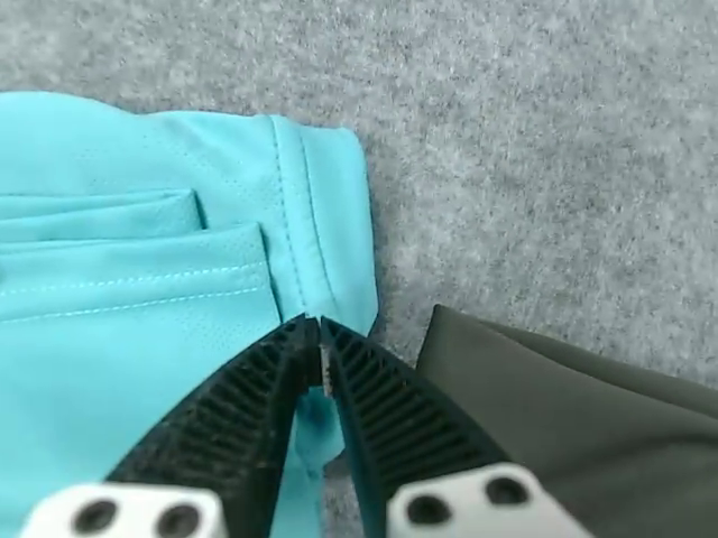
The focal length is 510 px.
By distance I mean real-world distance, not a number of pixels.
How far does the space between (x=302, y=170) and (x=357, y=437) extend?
78 mm

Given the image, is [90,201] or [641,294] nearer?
[90,201]

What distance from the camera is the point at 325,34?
16.3cm

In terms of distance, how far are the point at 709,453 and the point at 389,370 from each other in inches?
4.65

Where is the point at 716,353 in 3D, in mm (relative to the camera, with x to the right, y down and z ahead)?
(131, 33, 185)

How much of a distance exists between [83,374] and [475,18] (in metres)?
0.162

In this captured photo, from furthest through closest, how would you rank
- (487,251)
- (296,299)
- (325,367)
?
(487,251) → (296,299) → (325,367)

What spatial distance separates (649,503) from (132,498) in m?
0.151

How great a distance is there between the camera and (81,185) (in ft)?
0.452

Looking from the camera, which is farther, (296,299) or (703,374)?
(703,374)

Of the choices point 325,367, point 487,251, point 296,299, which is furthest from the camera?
point 487,251

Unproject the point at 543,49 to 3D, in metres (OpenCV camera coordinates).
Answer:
(0.065, -0.073, 0.176)

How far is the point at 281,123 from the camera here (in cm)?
14.3

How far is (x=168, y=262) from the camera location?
13.7cm

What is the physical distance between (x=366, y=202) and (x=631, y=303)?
103 millimetres

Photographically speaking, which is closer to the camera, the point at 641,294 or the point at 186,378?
the point at 186,378

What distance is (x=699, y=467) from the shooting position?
0.156 meters

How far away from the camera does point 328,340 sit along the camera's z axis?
0.403 ft

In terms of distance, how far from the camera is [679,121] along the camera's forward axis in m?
0.187

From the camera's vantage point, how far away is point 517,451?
151 mm

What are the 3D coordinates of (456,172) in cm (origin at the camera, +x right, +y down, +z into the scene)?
(3.4, -3.0, 16.8)

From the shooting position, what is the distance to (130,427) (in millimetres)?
135

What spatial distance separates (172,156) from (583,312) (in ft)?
0.462
